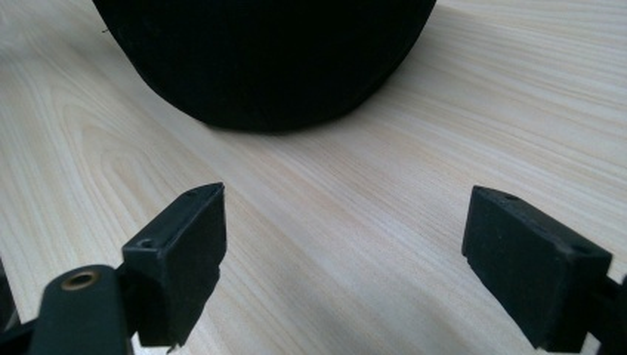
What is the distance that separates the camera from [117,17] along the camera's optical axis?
0.453 ft

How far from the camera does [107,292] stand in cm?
5.6

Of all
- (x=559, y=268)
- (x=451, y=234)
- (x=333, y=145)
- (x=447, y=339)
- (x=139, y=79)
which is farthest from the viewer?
(x=139, y=79)

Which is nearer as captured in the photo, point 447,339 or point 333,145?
point 447,339

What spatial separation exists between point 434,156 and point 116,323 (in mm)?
150

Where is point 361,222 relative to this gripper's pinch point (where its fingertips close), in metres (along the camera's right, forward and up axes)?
(0.013, 0.033, -0.014)

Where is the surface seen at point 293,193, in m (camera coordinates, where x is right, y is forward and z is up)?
(-0.010, 0.162, -0.008)

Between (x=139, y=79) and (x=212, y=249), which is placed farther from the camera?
(x=139, y=79)

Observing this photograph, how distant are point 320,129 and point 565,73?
147 millimetres

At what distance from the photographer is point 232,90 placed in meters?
0.15

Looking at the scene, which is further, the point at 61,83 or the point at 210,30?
the point at 61,83

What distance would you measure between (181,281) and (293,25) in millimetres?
110

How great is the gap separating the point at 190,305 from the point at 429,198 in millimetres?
113

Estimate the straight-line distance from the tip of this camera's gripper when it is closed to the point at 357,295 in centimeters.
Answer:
4.3

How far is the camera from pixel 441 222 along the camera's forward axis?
140 millimetres

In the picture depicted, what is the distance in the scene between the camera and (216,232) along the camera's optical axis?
8.5cm

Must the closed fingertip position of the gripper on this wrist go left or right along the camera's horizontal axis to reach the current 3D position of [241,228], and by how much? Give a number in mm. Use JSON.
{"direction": "left", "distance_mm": 43}

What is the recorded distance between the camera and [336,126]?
18.7cm

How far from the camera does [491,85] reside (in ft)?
0.62

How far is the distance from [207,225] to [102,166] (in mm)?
158

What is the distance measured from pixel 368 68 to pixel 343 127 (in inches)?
1.40

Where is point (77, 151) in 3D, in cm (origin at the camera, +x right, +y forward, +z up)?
(-15.6, 21.1, 1.7)

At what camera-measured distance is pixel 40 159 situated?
0.21 metres

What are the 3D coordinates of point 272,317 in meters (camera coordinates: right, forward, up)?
(-0.016, 0.126, -0.055)

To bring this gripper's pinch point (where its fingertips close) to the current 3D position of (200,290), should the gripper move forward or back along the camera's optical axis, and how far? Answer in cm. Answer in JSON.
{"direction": "back", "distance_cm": 3.6}

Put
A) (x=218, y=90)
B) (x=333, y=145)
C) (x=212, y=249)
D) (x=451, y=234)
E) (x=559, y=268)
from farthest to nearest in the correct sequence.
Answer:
(x=333, y=145)
(x=218, y=90)
(x=451, y=234)
(x=212, y=249)
(x=559, y=268)

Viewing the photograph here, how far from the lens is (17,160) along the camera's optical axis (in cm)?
21.5
